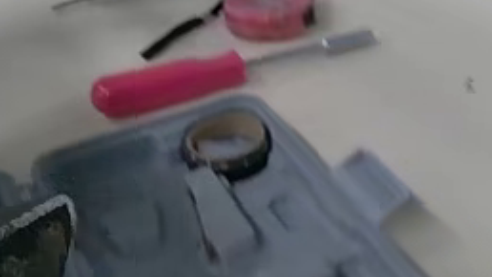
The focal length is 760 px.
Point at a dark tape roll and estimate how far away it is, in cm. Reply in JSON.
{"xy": [233, 127], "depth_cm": 37.6}
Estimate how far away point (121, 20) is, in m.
0.497
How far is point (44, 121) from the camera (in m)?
0.412
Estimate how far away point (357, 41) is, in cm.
45.3
